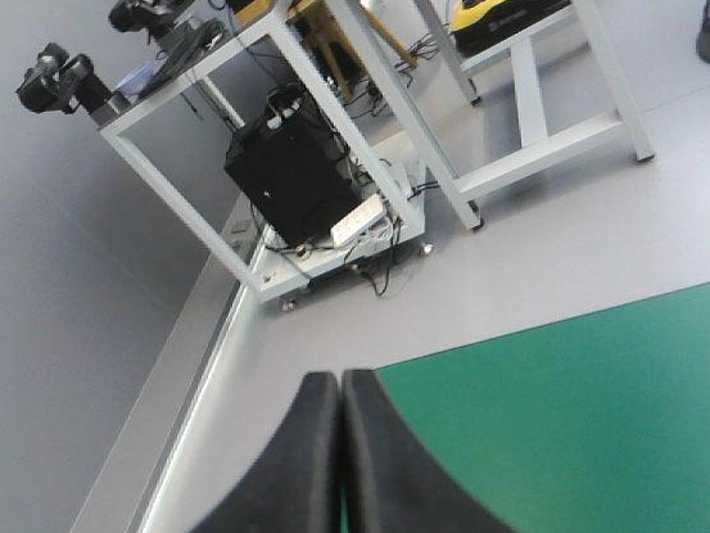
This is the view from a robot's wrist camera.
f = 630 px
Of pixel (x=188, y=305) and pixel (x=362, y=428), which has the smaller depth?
Pixel (x=362, y=428)

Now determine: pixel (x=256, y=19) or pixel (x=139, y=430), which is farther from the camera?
Pixel (x=139, y=430)

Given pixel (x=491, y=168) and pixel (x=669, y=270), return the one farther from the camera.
Pixel (x=491, y=168)

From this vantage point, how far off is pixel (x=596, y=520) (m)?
0.44m

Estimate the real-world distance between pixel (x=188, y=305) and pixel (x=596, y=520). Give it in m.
2.12m

